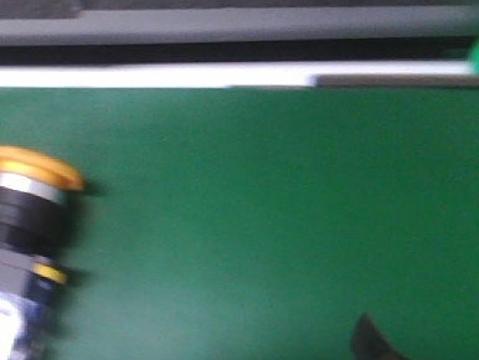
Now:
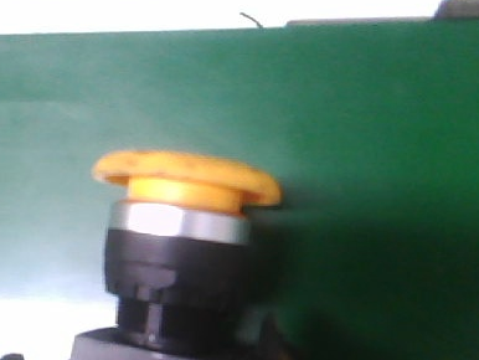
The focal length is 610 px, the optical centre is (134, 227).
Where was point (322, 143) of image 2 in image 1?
[252, 152]
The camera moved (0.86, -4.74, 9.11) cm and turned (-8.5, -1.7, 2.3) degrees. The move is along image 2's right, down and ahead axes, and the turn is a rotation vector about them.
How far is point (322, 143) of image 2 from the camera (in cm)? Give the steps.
Match in image 1: (252, 152)
Lens distortion: small
Corrected for the turn = (252, 152) rotated by (8.5, 1.7, -2.3) degrees = (270, 52)
Parallax in y = 52 - 143 = -91 px
Pixels from centre = 52 - 227 = -175 px
Depth = (focal length * move down - pixels from centre * move ahead) / parallax = (610 * (-4.74) - (-175) * 9.11) / (-91) = (-2891.4 - (-1594.25)) / (-91) = -1297.15 / (-91) = 14.3 cm
